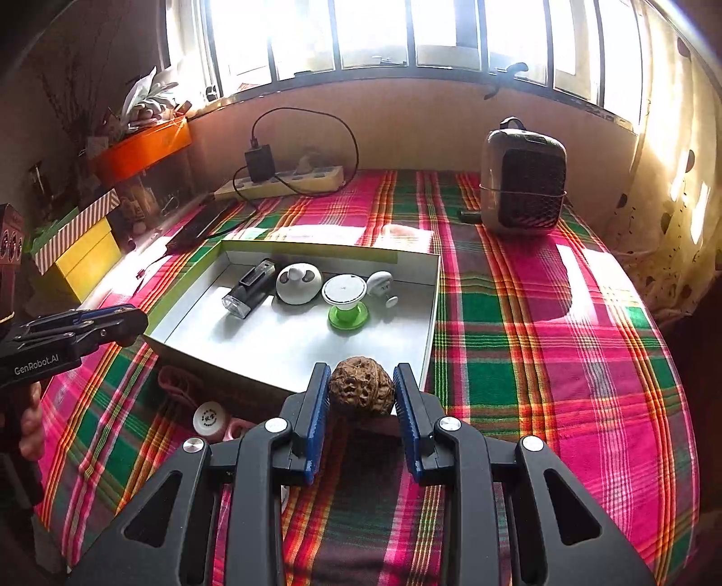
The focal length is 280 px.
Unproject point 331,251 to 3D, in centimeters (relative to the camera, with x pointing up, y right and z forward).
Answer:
(4.8, -2.5, 25.9)

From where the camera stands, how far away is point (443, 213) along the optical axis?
36.4 centimetres

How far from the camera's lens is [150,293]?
296mm

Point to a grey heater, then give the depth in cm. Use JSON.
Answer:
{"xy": [523, 178], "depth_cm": 25.1}

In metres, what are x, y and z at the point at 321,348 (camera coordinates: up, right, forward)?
(-0.036, -0.029, 0.213)

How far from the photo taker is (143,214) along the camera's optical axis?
0.45m

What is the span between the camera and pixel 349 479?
141 mm

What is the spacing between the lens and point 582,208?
18.05 inches

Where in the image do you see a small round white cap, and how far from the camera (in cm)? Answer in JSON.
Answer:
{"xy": [210, 419], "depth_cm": 15.4}

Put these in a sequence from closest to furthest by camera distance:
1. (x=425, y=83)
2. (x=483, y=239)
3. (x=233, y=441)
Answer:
(x=233, y=441) → (x=483, y=239) → (x=425, y=83)

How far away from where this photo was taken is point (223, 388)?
187mm

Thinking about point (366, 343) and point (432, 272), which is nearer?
point (366, 343)

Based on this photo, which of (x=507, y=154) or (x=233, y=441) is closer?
(x=233, y=441)

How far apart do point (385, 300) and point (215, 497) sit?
205 millimetres

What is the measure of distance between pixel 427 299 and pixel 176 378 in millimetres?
223

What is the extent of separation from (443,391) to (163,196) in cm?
65.4

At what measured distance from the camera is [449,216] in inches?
14.11

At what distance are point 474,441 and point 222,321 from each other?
0.789 feet

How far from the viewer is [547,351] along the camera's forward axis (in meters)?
0.19
